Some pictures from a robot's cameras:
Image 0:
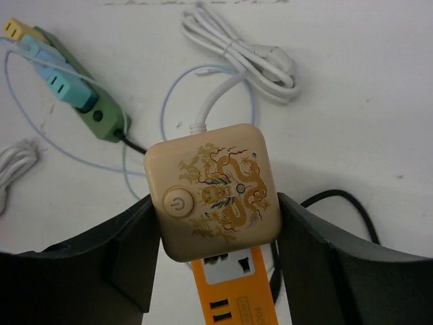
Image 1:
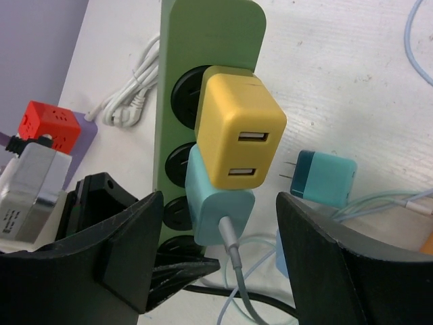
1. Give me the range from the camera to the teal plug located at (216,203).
5 in
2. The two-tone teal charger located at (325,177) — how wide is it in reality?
2 in
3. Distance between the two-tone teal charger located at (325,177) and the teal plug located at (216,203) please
5 in
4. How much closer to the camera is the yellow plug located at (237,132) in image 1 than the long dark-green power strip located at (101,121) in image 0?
10 in
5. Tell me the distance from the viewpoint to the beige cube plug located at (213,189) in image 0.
5 in
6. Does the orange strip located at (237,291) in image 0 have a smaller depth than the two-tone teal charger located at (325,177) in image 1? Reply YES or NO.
YES
